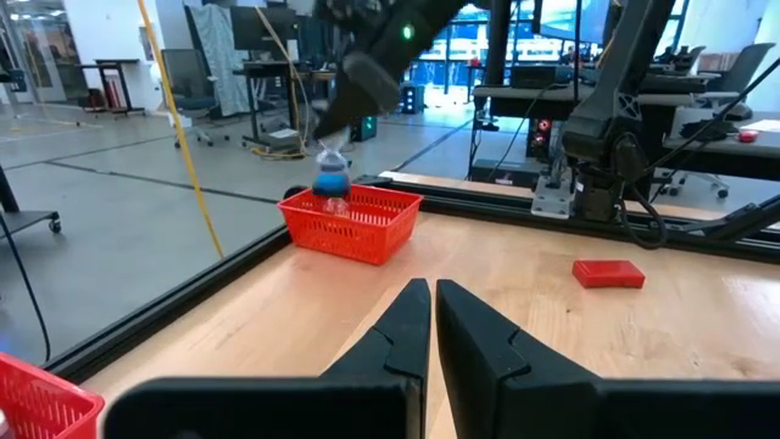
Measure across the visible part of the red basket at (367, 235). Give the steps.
Physical span ≈ 15.9 cm
Edge pixels: (282, 210), (411, 231)
Span in pixels = √((411 − 282)² + (231 − 210)²) = 131 px
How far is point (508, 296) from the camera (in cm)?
39.9
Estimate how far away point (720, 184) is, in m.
3.171
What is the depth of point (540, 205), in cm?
57.1
